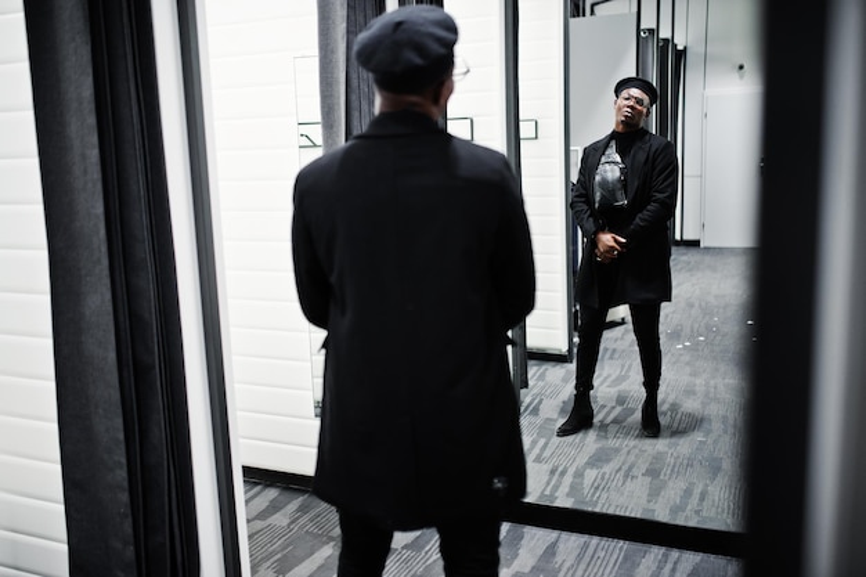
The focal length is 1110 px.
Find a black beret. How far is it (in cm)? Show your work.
Position in the image: (407, 47)
Endpoints: (358, 64), (455, 32)
Size in pixels = sqrt((455 - 358)**2 + (64 - 32)**2) = 102 px
Real size ~ 24.0 cm
Distance = focal length * real size / size in pixels = 1110 * 24.0 / 102 = 261.2 cm
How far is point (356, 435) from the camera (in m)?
2.696
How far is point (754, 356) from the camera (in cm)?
201.6
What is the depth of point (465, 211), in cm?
261.4
